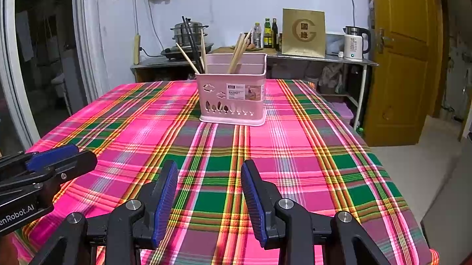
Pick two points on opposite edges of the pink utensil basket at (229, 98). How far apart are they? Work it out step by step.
Actual size ≈ 14.0 cm
Edges: (197, 89), (264, 89)
Apparent size = 264 − 197 = 67 px
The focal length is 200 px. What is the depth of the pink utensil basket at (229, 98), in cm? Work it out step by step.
Depth = focal length × actual size ÷ apparent size = 200 × 14.0 ÷ 67 = 41.8 cm
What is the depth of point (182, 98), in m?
0.606
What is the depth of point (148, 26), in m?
1.594
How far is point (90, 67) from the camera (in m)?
1.216
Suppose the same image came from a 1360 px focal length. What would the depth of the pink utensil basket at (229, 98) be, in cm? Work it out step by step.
Depth = focal length × actual size ÷ apparent size = 1360 × 14.0 ÷ 67 = 284.2 cm
